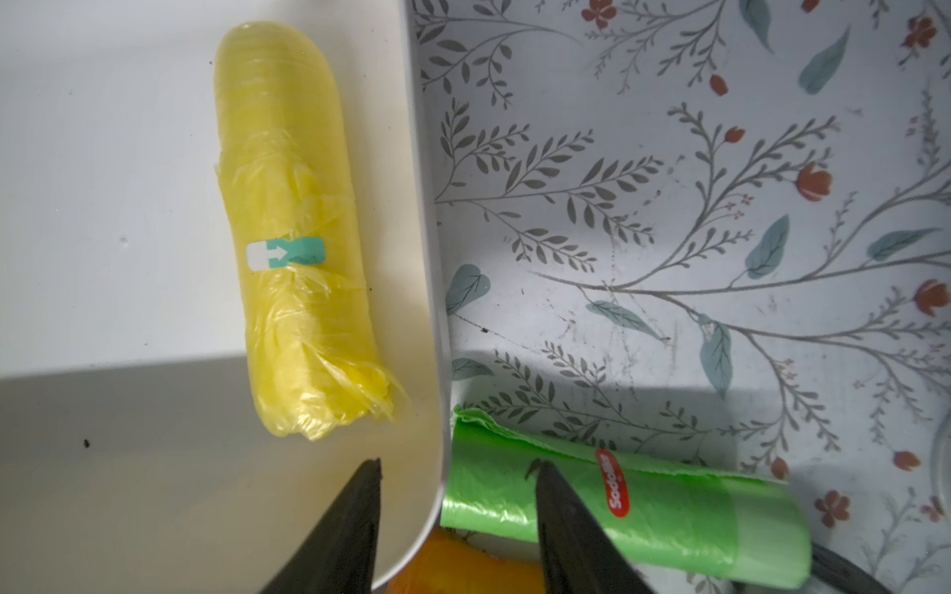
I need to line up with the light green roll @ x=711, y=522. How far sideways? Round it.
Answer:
Right by 0.10m.
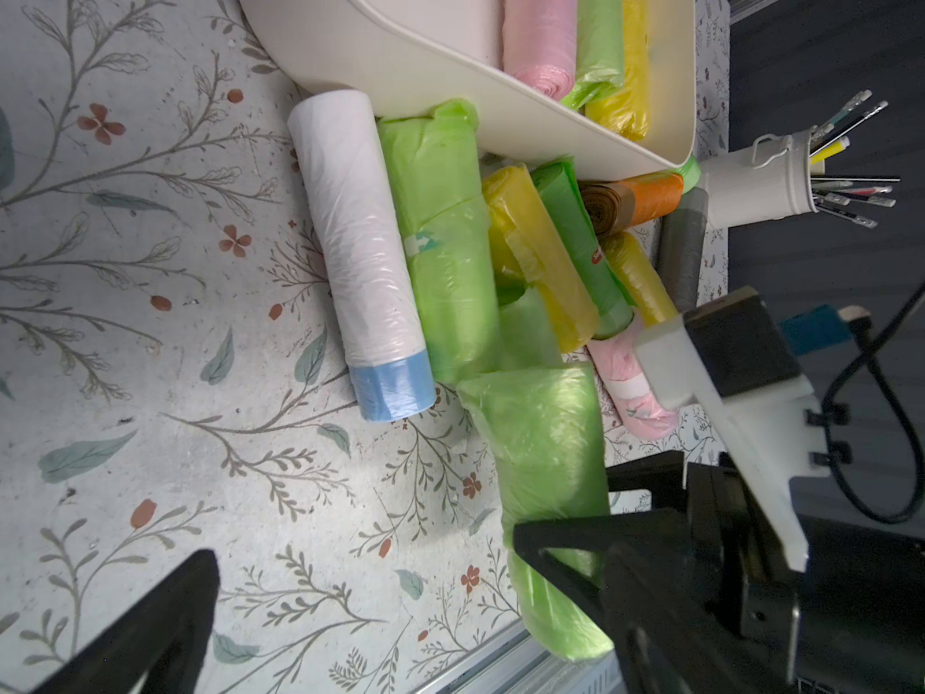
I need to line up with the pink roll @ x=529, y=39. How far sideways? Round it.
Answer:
Right by 0.08m.
